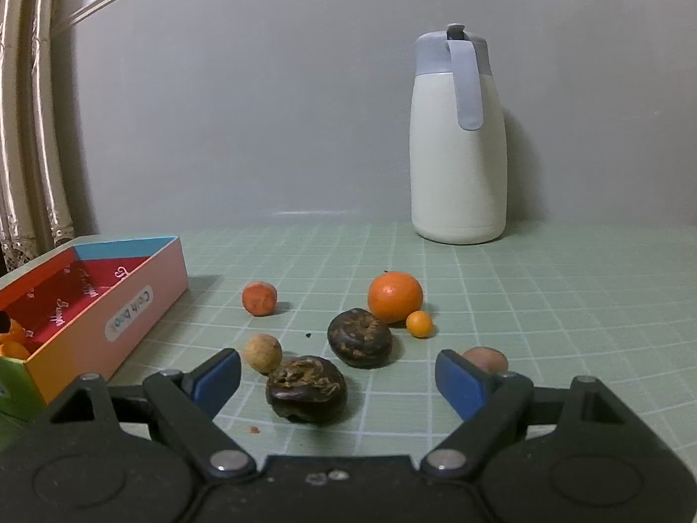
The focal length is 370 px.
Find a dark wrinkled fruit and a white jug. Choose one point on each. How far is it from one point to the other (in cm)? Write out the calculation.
Dark wrinkled fruit: pixel (305, 390), depth ≈ 18.6 cm
White jug: pixel (442, 139), depth ≈ 40.2 cm
Difference across the image ≈ 25.6 cm
Depth difference = 40.2 - 18.6 = 21.6 cm
Total distance = sqrt(difference across the image^2 + depth difference^2) = sqrt(25.6^2 + 21.6^2) = 33.5 cm
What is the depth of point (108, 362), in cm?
23.2
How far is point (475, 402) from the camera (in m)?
0.098
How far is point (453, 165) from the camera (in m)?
0.407
